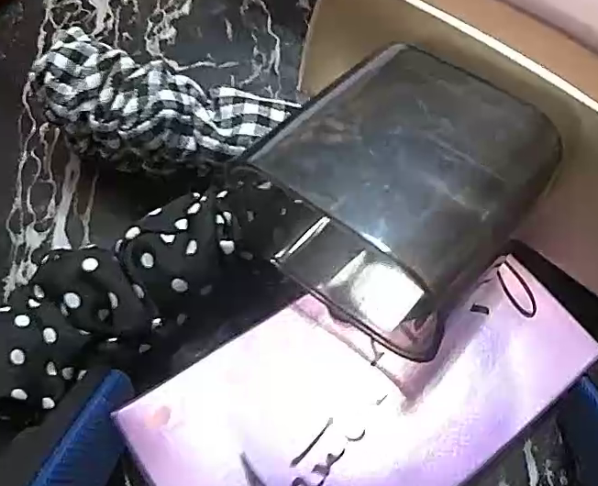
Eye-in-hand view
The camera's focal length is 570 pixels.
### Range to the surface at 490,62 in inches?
4.1

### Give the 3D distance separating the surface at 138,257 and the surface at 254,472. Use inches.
1.9

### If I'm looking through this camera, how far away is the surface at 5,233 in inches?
5.7

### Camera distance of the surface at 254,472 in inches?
3.8

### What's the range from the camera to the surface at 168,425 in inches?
4.0

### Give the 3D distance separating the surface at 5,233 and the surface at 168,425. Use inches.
3.2

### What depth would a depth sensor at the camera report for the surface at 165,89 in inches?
4.9

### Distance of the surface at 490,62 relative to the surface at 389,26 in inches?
1.0

